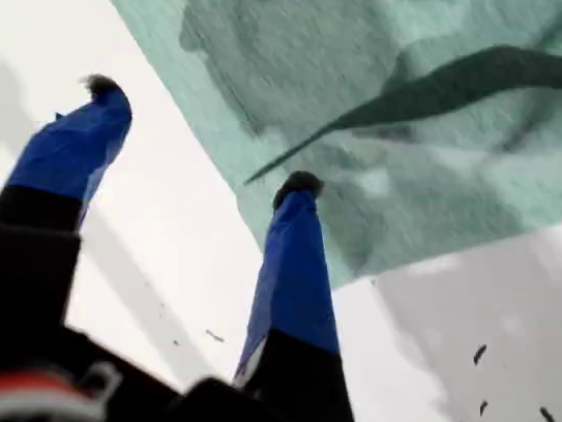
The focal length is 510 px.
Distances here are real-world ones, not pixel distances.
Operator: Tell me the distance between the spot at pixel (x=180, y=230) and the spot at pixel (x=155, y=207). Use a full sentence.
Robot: The vector from the spot at pixel (x=180, y=230) to the spot at pixel (x=155, y=207) has a length of 0.014 metres.
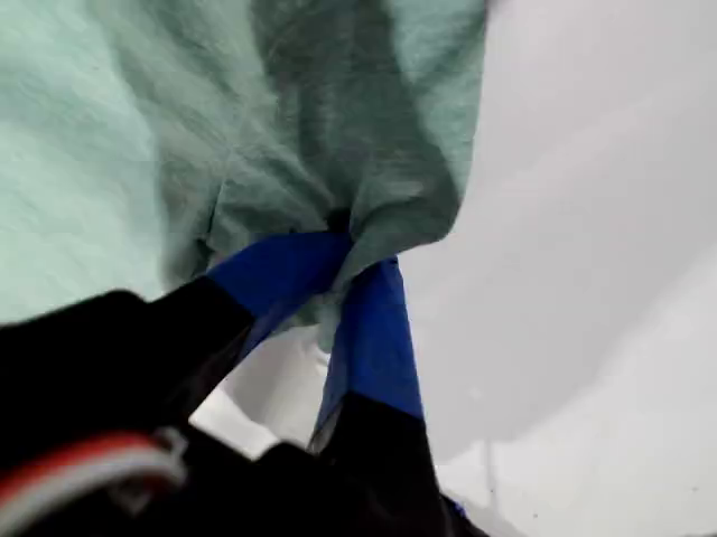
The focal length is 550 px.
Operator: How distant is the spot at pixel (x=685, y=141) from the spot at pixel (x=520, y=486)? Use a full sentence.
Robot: The estimated distance from the spot at pixel (x=685, y=141) to the spot at pixel (x=520, y=486) is 0.204 metres.
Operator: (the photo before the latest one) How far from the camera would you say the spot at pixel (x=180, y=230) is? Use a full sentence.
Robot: The estimated depth of the spot at pixel (x=180, y=230) from the camera is 0.219 metres.
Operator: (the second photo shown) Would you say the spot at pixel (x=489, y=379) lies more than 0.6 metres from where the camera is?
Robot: no
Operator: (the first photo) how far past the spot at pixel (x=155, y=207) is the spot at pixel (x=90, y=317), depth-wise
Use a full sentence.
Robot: Depth-wise, the spot at pixel (x=90, y=317) exceeds the spot at pixel (x=155, y=207) by 0.069 metres.
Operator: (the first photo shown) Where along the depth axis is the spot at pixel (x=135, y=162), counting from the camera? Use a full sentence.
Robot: Seen from the camera, the spot at pixel (x=135, y=162) lies at a depth of 0.210 metres.
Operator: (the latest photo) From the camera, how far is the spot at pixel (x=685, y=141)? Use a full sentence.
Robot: From the lens, the spot at pixel (x=685, y=141) is about 0.134 metres away.
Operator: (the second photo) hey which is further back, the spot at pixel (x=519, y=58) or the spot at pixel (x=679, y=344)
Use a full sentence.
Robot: Of the spot at pixel (x=519, y=58) and the spot at pixel (x=679, y=344), the one with the larger depth is the spot at pixel (x=679, y=344).
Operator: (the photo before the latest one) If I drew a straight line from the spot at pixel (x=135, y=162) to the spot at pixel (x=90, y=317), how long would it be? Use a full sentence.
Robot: In the real scene, the spot at pixel (x=135, y=162) and the spot at pixel (x=90, y=317) are separated by 0.121 metres, point to point.
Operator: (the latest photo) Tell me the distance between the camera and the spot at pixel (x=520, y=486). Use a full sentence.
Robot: The distance from the camera to the spot at pixel (x=520, y=486) is 0.281 metres.
